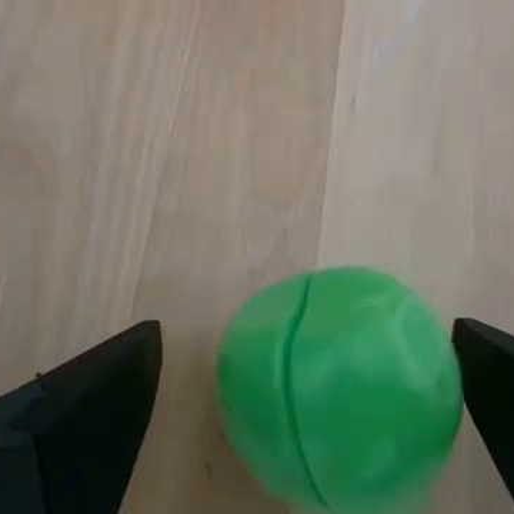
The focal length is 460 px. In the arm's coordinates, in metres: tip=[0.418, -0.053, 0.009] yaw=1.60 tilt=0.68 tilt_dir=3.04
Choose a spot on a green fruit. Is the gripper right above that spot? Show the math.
Green fruit: pixel (341, 379)
Spot straight below the gripper: (305, 337)
Error right in the image ≈ 0.002 m
Error up in the image ≈ -0.012 m
Image right, in the arm's axes = (cos(yaw), sin(yaw)) = (cos(1.60), sin(1.60)) = (-0.029, 1.000)
Image up, in the arm's axes = (-sin(yaw), cos(yaw)) = (-1.000, -0.029)
Move = error right · image right + error up · image up = 0.002 · (-0.029, 1.000) + (-0.012) · (-1.000, -0.029) = (0.012, 0.002) m
Target = tip + move = (0.418, -0.053) + (0.012, 0.002) = (0.430, -0.051) m
Length of the move = √(0.012² + 0.002²) = 0.012 m
Lined up (within 0.02 m)? 0.012 < 0.02, so yes
